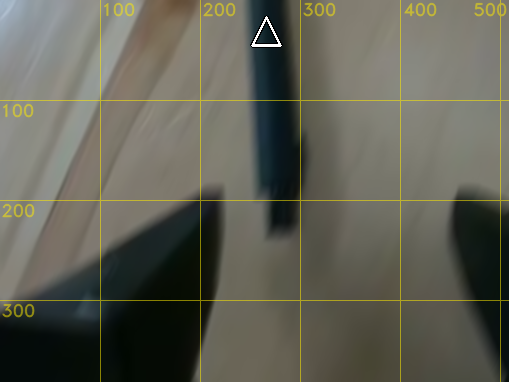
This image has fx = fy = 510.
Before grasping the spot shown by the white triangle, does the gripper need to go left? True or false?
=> True.
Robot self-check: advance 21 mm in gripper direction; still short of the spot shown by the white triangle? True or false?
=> True.
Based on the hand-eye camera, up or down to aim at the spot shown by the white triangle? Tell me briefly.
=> Looks like up.
